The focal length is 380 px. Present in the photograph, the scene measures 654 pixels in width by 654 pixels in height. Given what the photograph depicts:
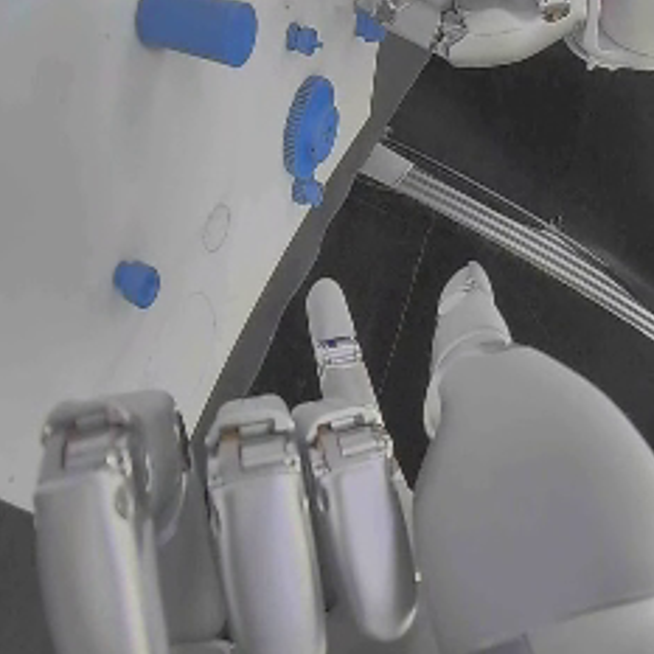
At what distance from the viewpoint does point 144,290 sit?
141 millimetres

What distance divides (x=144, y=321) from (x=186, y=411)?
0.080 meters

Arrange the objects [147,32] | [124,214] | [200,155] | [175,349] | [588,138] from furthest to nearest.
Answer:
[588,138] → [175,349] → [200,155] → [124,214] → [147,32]

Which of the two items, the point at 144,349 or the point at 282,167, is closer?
the point at 144,349

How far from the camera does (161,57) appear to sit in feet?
0.415

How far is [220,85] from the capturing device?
16.9 cm

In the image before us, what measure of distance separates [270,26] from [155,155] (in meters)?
0.099

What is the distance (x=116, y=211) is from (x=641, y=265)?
141.0cm

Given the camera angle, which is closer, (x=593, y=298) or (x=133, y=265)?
(x=133, y=265)

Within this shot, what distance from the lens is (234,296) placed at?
10.69 inches

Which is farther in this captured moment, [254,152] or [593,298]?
[593,298]

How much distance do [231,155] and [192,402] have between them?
0.130 metres

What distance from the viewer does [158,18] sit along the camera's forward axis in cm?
10.9

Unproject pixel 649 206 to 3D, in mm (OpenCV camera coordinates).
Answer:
(973, -331, 862)

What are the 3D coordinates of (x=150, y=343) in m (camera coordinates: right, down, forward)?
(-0.092, 0.006, 0.192)

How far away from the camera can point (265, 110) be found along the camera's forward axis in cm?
22.4

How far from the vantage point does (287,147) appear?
0.855 feet

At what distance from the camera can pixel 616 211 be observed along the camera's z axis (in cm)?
93.7

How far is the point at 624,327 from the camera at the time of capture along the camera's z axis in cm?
98.9

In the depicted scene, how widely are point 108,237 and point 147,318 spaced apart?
5.5cm

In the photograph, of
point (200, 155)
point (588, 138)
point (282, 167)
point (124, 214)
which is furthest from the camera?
point (588, 138)

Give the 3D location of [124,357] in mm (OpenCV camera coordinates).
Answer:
(-94, 10, 168)

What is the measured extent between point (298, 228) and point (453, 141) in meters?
0.894
